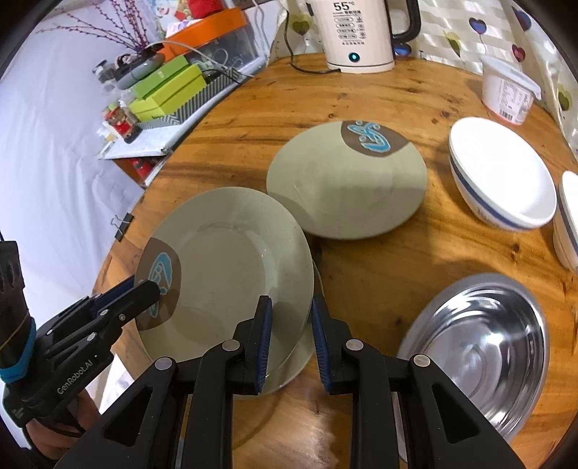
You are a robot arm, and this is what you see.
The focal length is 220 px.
Prompt: how far away is the point at 198,160 from the point at 232,77
[centimeters]
Response: 33.1 cm

Prompt: What's the z-distance of the point at 232,77 from the camera? [centimeters]
Response: 43.8 cm

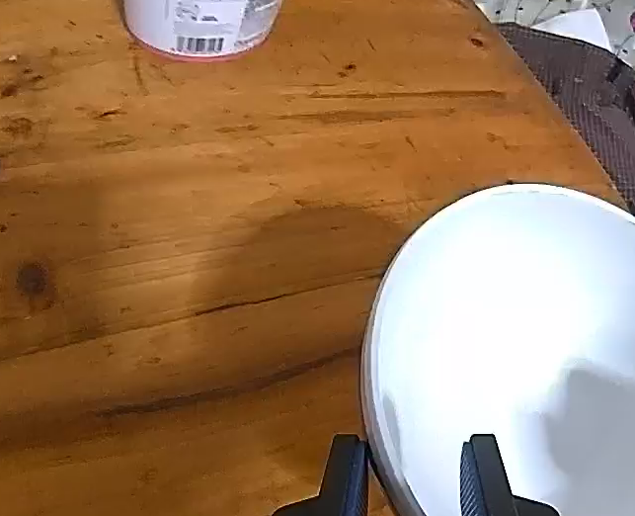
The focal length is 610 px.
Prompt: how far away is the point at 446,18 from the point at 613,477
[centimeters]
Response: 34.8 cm

Prompt: What's the z-distance of the point at 101,362 from the camera? [centimeters]
Response: 21.3 cm

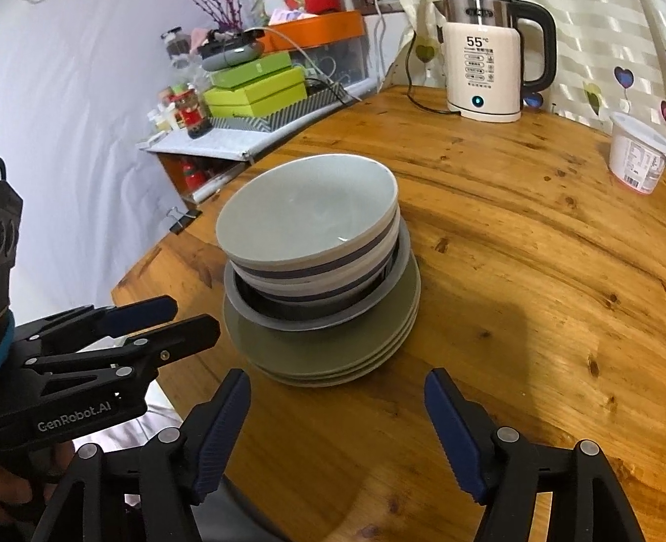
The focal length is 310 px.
Prompt: how far away is the point at 565,134 from the point at 316,442
[centimeters]
Response: 59.5 cm

Prompt: What's the z-distance of the point at 316,442 from the camera? [centimeters]
Response: 17.5 cm

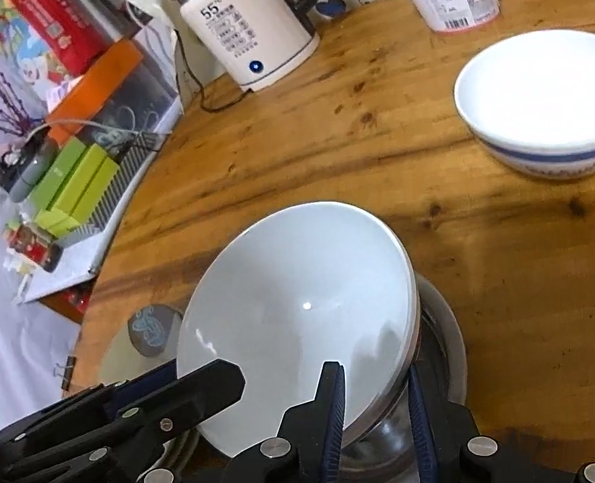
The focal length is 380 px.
Prompt: how far away is the point at 130,64 from the point at 163,108
[centimeters]
Response: 14.4 cm

Prompt: What's the z-distance of the point at 383,149 from the camera? [centimeters]
Response: 29.5 cm

